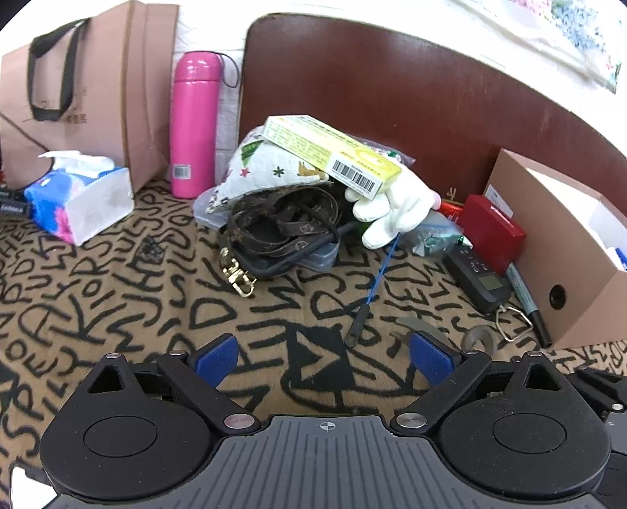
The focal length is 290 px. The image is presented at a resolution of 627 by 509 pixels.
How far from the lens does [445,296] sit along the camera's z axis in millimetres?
271

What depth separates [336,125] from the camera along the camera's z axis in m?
0.359

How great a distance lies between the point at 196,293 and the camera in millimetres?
226

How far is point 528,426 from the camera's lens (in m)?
0.048

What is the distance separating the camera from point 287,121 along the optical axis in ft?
0.786

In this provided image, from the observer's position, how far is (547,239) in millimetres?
256

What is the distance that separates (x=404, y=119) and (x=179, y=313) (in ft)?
1.160

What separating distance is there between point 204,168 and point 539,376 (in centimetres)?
39.2

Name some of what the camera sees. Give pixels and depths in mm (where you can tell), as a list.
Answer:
- blue cord (376, 282)
- pink bottle (194, 125): 310 mm
- brown strap (282, 227): 227 mm
- yellow box (333, 153): 225 mm
- printed pouch (267, 172): 229 mm
- white glove (396, 208): 274 mm

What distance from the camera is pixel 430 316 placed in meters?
0.246

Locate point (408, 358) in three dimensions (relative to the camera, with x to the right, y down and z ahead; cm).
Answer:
(6.2, 6.9, 20.7)

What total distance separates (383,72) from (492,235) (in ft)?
0.803

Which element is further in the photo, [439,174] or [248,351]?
[439,174]

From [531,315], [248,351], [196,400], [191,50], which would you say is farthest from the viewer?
[191,50]

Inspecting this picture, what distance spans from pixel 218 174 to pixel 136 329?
0.285 metres

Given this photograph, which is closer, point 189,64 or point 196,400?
point 196,400

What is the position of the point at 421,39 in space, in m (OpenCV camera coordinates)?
(0.125, -0.295, 0.280)

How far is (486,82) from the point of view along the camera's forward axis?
303mm
